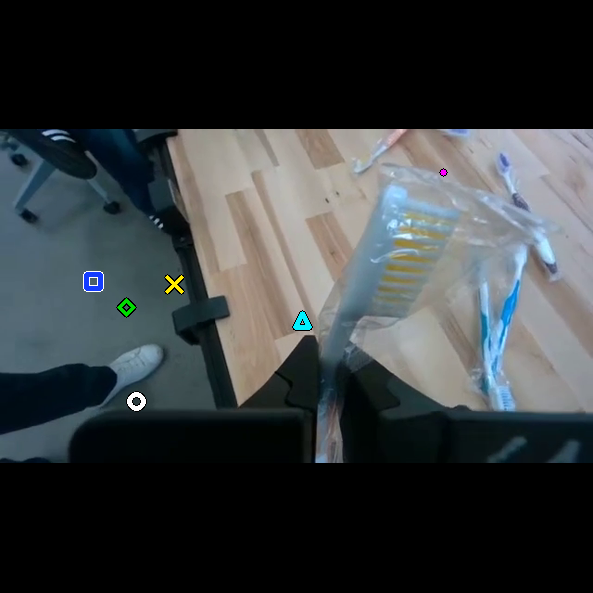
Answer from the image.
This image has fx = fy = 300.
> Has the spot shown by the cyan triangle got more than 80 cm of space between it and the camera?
no
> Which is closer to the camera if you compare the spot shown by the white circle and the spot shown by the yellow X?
That's the spot shown by the white circle.
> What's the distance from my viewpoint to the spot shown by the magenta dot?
Depth: 42.0 cm.
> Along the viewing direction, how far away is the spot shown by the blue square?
Roughly 137.4 cm.
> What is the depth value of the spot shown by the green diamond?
The depth is 132.2 cm.
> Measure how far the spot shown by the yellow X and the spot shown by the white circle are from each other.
I get 50.6 cm.
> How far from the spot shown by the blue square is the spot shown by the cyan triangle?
The distance is about 140.0 cm.
